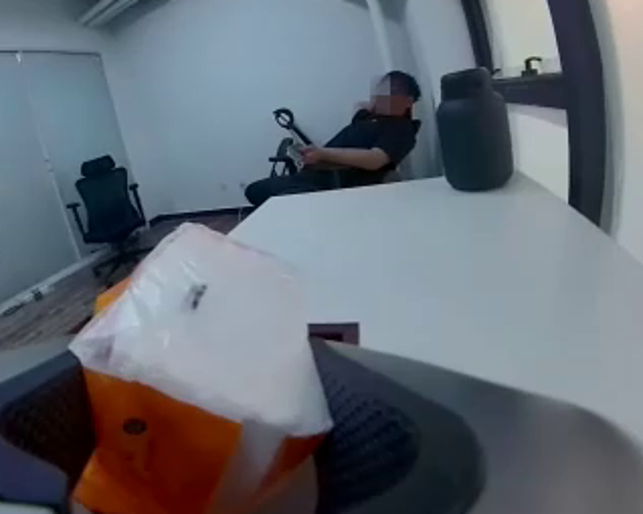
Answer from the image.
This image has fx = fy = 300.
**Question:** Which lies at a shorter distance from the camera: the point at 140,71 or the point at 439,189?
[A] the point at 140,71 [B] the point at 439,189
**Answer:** B

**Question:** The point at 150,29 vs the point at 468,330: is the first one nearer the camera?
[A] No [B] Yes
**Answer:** A

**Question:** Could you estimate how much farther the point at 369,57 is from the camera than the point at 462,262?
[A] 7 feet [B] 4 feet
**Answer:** A

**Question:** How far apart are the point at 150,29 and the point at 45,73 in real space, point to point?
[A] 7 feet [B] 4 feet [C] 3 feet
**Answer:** B

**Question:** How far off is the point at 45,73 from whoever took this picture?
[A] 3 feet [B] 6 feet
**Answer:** B

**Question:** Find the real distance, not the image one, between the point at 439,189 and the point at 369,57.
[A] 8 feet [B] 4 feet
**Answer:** A

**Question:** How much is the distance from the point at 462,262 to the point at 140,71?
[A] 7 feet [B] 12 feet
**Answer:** B

